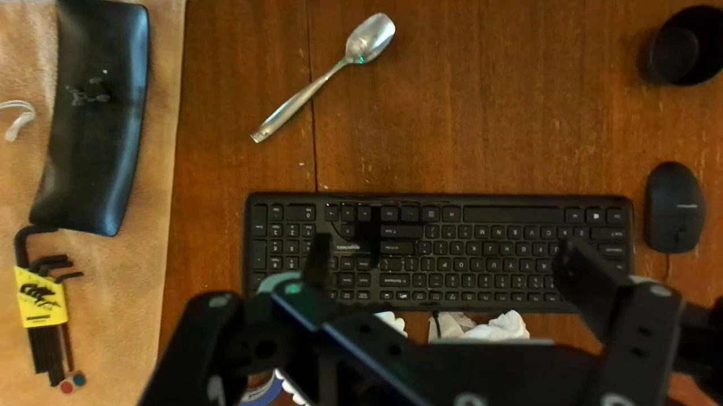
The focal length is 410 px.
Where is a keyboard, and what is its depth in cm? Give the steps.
Position in the image: (435, 251)
Opposite edges: (242, 251), (632, 254)
Size in pixels = √((632 - 242)² + (254 - 251)²) = 390 px
True size ≈ 45.2 cm
Depth = focal length · true size / size in pixels = 410 · 45.2 / 390 = 47.5 cm
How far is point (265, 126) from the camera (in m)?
0.487
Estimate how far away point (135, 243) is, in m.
0.502
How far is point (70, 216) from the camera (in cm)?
46.6
